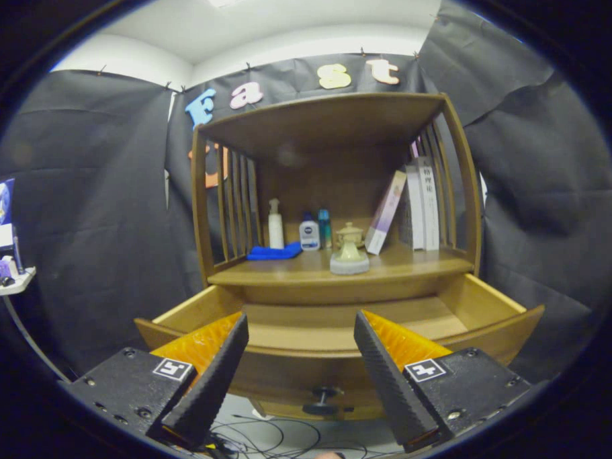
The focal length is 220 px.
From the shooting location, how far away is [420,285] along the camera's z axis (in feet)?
1.43

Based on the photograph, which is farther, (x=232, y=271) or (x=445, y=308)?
(x=232, y=271)

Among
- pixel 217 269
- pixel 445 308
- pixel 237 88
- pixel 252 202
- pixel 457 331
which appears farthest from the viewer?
pixel 237 88

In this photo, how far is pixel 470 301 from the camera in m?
0.27

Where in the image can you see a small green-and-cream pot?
(350,237)

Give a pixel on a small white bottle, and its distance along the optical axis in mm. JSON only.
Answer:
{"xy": [310, 232], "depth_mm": 682}

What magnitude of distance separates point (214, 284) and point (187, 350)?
1.197 ft

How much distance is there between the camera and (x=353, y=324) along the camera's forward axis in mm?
380

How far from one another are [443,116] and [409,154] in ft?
1.87

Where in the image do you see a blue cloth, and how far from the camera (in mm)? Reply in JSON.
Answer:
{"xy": [273, 253], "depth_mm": 598}

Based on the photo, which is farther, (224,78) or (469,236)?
(224,78)

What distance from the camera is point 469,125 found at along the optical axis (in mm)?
670

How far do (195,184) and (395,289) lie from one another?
0.52 meters

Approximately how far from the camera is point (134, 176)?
2.990 ft

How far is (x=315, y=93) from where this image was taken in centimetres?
98.9

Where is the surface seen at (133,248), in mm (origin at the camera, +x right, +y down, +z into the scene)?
(-938, 117, 888)

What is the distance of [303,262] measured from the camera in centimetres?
52.5

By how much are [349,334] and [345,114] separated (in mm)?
519

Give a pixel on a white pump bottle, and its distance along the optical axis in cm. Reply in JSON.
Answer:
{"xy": [275, 224], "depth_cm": 69.5}

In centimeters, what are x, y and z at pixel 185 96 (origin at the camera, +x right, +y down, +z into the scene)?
(-95.9, -121.1, 117.3)

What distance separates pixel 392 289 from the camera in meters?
0.45

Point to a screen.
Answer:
(2,234)

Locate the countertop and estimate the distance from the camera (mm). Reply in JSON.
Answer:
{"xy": [287, 276], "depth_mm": 403}
